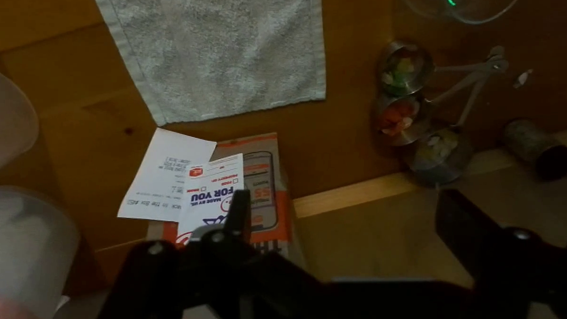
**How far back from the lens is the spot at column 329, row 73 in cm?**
43.3

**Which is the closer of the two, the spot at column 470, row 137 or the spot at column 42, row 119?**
spot at column 42, row 119

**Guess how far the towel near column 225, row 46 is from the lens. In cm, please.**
39.8

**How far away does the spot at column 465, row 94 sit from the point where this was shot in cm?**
45.5

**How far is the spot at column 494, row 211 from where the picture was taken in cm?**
47.2

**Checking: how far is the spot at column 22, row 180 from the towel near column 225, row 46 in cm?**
34.0

